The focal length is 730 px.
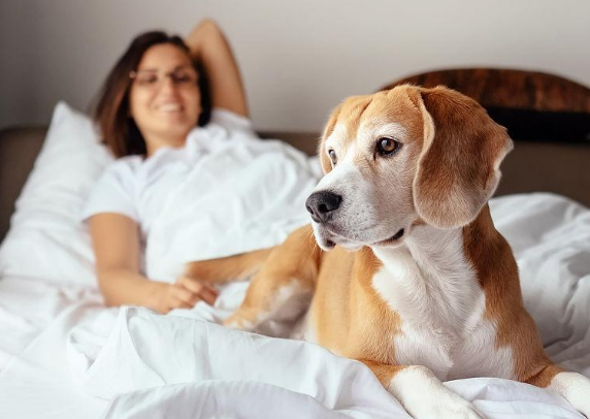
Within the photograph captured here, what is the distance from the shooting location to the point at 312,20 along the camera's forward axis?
2914 mm

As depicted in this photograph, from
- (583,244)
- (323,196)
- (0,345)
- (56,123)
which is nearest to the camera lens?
(323,196)

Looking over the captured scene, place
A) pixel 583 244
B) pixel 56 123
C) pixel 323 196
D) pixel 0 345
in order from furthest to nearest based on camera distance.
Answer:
pixel 56 123 → pixel 583 244 → pixel 0 345 → pixel 323 196

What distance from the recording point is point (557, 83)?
8.19 ft

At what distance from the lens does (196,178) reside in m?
2.18

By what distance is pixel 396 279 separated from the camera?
4.07 feet

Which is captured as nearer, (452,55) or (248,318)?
(248,318)

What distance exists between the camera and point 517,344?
124cm

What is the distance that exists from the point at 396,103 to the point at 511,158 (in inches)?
51.8

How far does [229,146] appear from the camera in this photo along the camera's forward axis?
232 cm

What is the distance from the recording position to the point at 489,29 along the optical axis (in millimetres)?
2843

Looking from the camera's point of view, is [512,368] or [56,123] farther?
[56,123]

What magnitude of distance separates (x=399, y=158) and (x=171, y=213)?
1.08 metres

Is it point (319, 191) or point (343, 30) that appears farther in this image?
point (343, 30)

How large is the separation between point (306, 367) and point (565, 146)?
1.63 m

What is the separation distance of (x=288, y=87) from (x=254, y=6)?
0.35 meters

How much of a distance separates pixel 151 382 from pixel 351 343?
35 cm

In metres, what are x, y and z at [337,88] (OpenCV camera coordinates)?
(0.17, -0.49, 2.93)

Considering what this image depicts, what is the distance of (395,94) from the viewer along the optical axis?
1.23 m

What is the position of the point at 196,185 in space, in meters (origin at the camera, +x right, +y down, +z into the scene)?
(-0.29, -0.07, 2.17)

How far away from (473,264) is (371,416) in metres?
0.32

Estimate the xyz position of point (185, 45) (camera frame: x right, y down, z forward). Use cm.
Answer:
(-38, -57, 255)

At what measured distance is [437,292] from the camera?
48.2 inches
